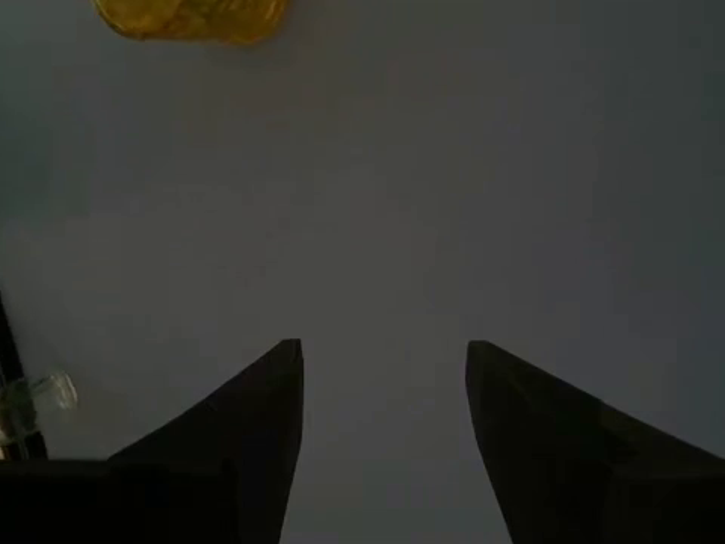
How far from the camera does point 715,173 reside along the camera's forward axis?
18.7 centimetres

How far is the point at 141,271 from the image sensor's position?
1.228ft

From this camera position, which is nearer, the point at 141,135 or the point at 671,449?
the point at 671,449

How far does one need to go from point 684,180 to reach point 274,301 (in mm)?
224

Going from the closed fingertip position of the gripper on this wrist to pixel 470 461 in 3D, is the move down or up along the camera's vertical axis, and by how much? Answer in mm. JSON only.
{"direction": "down", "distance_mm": 85}

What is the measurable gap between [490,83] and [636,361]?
0.451 ft

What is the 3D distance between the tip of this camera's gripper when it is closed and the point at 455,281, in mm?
146

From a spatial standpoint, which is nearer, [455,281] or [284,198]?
[455,281]

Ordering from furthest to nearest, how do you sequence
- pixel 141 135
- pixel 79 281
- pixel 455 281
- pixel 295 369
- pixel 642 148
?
pixel 79 281
pixel 141 135
pixel 455 281
pixel 642 148
pixel 295 369

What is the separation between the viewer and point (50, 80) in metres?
0.371

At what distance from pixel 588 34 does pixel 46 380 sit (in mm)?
547

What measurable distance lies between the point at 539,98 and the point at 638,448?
0.589ft

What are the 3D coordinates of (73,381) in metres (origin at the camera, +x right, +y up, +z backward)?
(-0.288, -0.109, -0.473)

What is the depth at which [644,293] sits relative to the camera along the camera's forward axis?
209mm

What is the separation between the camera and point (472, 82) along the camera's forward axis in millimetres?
221

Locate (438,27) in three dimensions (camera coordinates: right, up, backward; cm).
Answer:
(3.4, 11.0, -22.2)

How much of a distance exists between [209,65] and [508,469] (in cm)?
28.5

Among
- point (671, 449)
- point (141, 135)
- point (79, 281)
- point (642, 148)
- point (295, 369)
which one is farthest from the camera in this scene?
point (79, 281)

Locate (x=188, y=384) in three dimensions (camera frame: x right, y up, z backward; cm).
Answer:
(-13.8, -8.9, -38.1)

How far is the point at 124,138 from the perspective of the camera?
1.134ft

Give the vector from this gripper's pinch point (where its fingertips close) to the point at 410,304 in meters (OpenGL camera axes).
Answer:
(0.019, 0.001, -0.155)

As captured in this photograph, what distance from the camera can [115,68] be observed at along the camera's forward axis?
13.05 inches

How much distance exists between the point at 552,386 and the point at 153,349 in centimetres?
37.3

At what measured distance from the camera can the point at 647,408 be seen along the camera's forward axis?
0.722 ft

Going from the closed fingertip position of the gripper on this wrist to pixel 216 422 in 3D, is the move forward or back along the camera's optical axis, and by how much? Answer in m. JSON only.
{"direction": "back", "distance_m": 0.044}

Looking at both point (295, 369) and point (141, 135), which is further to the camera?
point (141, 135)

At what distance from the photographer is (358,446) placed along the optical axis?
309 mm
